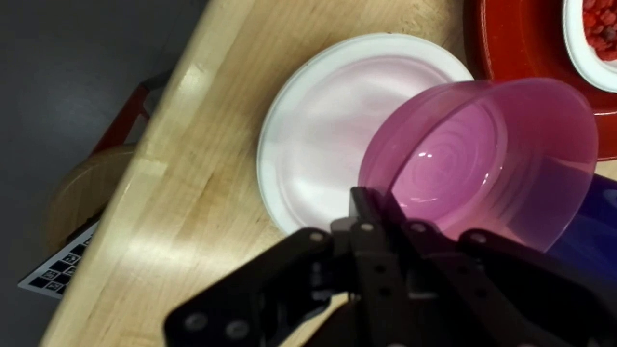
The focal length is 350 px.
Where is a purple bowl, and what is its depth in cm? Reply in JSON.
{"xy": [449, 163], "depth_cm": 20.4}
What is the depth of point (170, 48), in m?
1.021
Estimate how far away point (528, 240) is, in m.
0.194
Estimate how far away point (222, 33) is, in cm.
19.7
